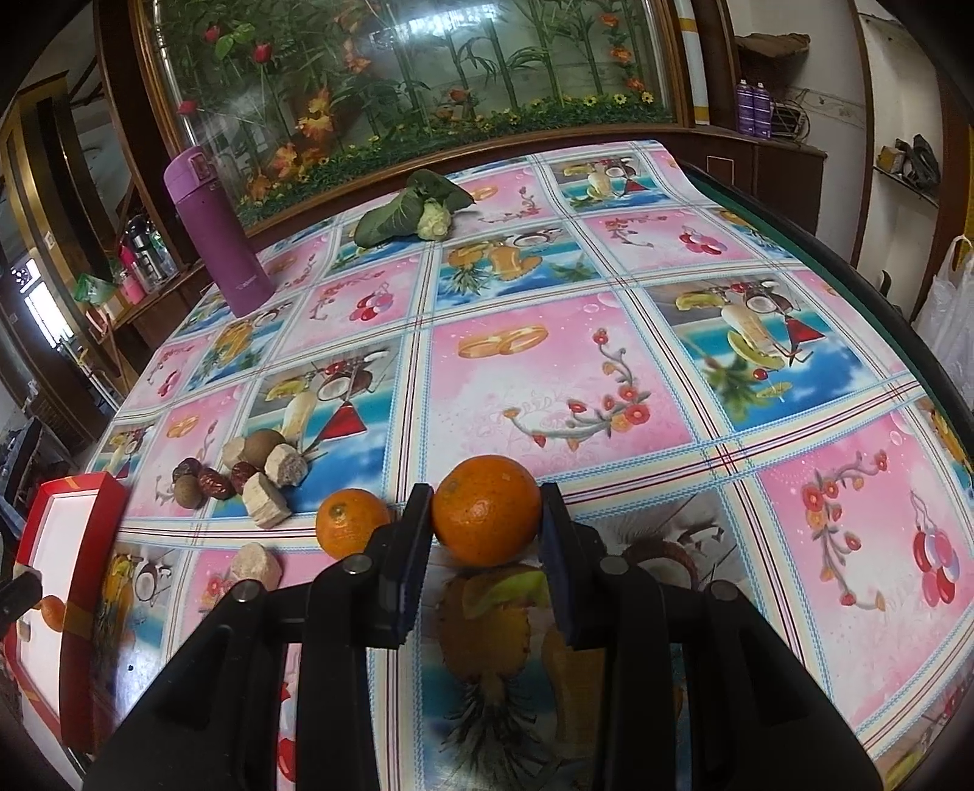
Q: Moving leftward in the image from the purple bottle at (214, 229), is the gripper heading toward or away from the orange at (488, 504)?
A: away from
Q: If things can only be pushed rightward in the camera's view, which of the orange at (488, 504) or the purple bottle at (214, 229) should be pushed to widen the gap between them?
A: the orange
